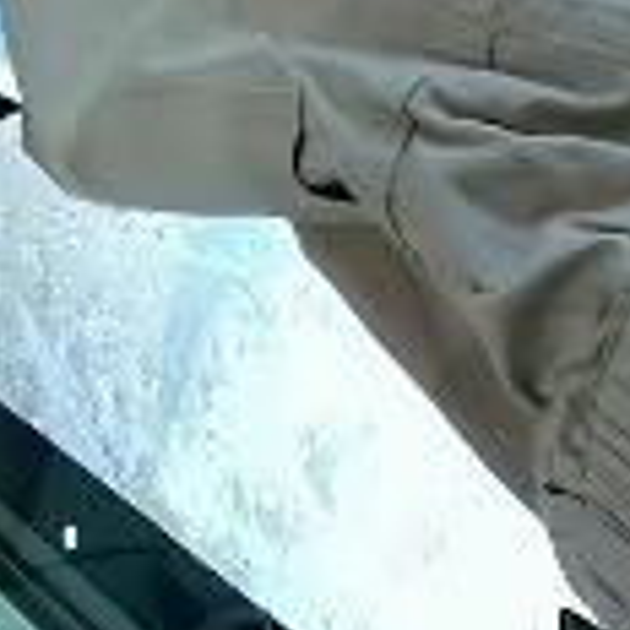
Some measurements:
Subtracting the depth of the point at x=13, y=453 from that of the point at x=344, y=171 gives -0.239 meters.
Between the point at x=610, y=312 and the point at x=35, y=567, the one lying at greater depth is the point at x=35, y=567.
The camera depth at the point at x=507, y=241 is 0.220 meters.
